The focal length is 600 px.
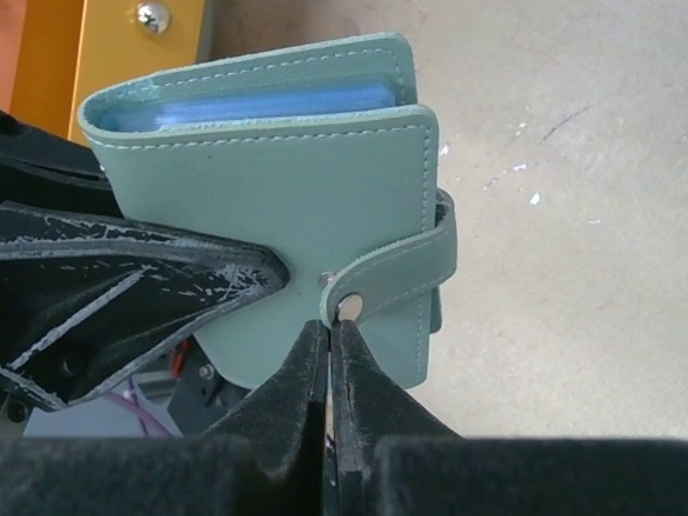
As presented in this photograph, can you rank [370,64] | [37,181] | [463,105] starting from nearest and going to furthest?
1. [370,64]
2. [37,181]
3. [463,105]

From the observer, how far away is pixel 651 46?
31.4 cm

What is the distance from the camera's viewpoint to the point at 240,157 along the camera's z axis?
13.1cm

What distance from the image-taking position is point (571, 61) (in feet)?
1.120

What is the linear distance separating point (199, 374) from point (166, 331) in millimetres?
393

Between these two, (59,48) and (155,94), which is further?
(59,48)

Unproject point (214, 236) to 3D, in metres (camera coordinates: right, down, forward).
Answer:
(-0.033, -0.005, 0.151)

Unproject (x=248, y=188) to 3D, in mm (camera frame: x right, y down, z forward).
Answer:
(-22, -16, 138)

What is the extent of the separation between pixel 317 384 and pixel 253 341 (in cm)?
8.2

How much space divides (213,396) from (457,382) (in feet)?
0.807

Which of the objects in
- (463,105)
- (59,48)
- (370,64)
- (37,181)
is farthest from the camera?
(59,48)

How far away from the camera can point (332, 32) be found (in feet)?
1.514

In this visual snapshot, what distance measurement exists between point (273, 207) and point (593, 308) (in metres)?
0.246

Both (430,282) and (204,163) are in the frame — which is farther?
(430,282)

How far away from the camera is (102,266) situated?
5.94 inches

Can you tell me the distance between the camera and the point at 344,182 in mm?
135

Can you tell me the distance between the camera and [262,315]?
0.171 m

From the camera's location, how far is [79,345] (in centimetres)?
17.0

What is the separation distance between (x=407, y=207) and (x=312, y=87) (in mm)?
34

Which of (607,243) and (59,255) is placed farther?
(607,243)

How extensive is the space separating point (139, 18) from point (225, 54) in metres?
0.181

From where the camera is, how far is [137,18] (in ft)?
1.220

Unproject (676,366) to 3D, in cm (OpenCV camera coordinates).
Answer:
(16.7, 5.5, 30.1)
